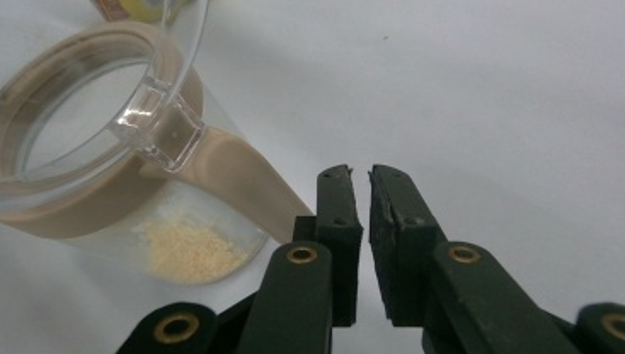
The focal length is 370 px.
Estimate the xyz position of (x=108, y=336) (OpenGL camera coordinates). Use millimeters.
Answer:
(-100, -78, -184)

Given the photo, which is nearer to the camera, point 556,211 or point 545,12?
point 556,211

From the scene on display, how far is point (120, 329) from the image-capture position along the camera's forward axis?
18.3 centimetres

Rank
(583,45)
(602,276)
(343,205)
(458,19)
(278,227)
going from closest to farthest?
(343,205) < (278,227) < (602,276) < (583,45) < (458,19)

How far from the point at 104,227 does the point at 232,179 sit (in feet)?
0.14

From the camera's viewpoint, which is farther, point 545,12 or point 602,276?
point 545,12

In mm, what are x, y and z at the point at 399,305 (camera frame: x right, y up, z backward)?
(18, -27, -75)

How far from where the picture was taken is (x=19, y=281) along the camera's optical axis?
218 millimetres

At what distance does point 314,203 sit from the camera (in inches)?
7.17

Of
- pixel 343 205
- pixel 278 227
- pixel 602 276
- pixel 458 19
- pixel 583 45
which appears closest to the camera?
pixel 343 205

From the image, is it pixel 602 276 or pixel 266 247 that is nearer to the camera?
pixel 602 276

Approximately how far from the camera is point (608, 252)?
0.438 feet

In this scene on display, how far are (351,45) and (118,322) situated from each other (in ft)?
0.65

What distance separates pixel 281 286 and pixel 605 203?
14.7cm

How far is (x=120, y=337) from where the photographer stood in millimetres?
181

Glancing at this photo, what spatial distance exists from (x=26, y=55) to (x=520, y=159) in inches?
15.60

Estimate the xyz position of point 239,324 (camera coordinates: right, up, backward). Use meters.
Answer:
(-0.012, -0.024, -0.062)

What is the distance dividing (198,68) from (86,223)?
0.584ft

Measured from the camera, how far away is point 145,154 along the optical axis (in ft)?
0.32

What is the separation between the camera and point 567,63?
0.577 ft

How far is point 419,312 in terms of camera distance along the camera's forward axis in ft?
0.25

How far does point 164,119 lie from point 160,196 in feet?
0.09

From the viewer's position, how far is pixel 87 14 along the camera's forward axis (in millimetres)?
341
